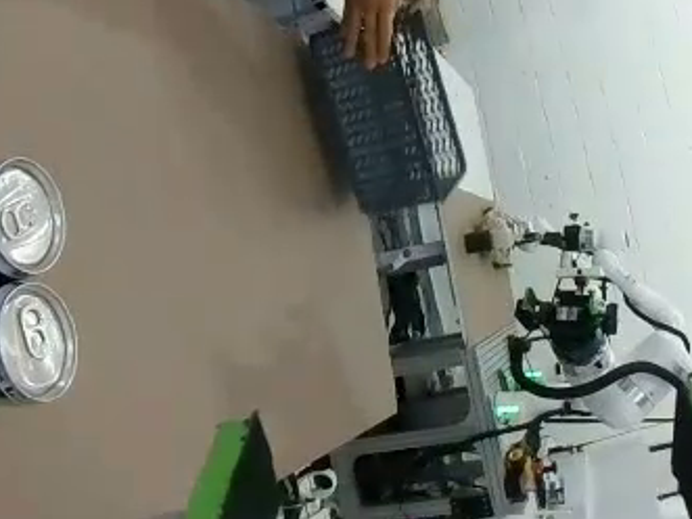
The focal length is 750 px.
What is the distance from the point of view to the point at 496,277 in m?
3.226

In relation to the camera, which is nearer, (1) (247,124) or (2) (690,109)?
(1) (247,124)

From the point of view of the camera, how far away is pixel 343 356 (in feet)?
3.528

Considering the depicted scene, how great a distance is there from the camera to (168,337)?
680 millimetres

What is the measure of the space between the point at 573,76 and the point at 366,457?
2.425 metres

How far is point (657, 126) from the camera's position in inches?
152.19

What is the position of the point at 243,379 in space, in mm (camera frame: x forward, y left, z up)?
(794, 110, -128)

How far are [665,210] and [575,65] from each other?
971 mm

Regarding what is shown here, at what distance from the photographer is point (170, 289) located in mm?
700

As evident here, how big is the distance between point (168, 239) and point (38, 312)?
1.237 feet

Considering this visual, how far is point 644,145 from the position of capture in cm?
389.4

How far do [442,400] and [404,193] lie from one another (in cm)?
209.2

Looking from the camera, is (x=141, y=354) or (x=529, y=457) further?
(x=529, y=457)

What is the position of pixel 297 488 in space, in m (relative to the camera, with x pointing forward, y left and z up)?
(1.100, 0.078, -0.342)

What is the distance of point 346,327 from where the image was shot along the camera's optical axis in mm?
1096

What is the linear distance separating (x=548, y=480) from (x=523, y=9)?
8.921 feet

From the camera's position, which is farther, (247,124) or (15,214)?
(247,124)

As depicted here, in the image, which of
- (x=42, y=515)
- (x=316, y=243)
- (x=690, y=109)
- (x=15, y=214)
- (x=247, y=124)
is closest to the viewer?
(x=15, y=214)

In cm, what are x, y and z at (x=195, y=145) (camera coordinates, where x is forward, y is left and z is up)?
(78.5, 16.1, 11.8)

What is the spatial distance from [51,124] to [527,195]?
149.84 inches

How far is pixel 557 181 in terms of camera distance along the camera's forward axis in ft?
13.408

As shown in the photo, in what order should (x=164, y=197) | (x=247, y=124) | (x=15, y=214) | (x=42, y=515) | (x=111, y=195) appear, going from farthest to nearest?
(x=247, y=124) → (x=164, y=197) → (x=111, y=195) → (x=42, y=515) → (x=15, y=214)

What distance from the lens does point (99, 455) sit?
55.9 centimetres
